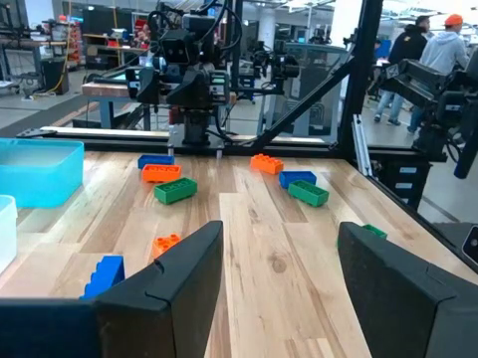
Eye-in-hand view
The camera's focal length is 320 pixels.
The gripper tips — how far from the green block at [311, 194]?
(A) 10.9 cm
(B) 21.8 cm
(C) 43.9 cm
C

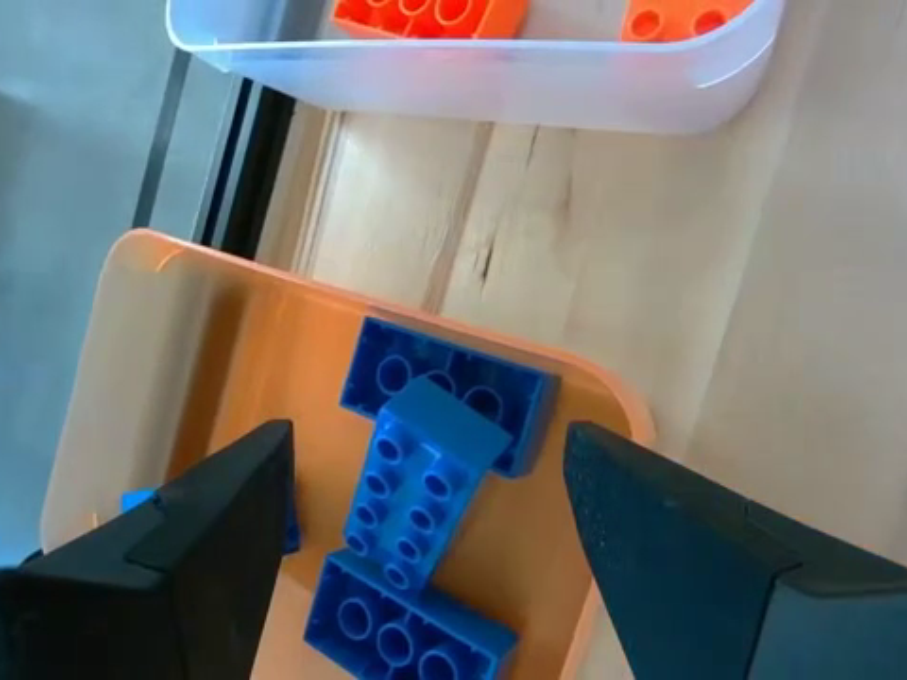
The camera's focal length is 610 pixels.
The gripper tips — how far from the blue studded plastic brick at [507, 390]?
(A) 4.7 cm
(B) 7.7 cm
B

